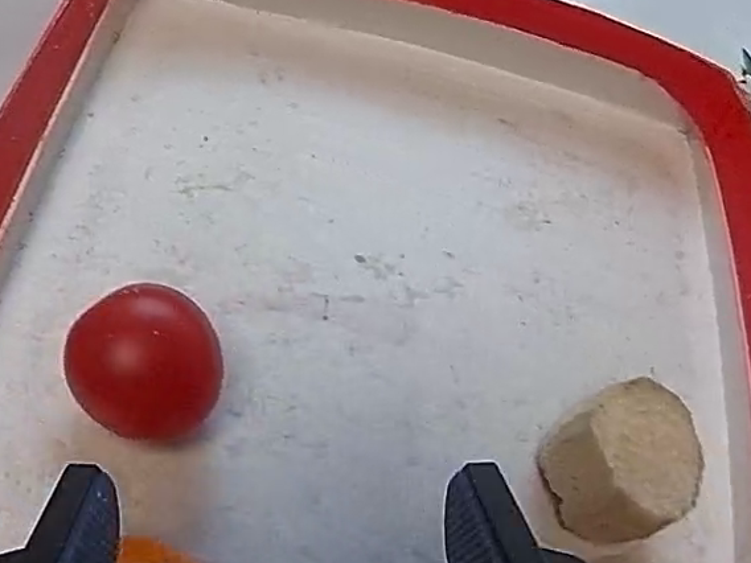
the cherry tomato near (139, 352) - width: 0.032m
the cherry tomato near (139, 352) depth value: 0.157m
